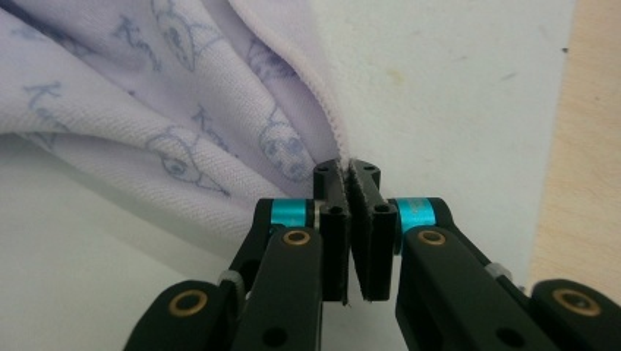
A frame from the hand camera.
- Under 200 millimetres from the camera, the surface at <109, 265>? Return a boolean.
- True
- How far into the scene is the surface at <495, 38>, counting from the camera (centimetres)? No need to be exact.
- 16 centimetres
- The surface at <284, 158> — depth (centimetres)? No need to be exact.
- 10 centimetres
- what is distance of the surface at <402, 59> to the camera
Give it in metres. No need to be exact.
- 0.15 metres
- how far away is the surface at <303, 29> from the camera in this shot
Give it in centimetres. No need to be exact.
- 16 centimetres
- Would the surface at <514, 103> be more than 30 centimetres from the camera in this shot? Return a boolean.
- False
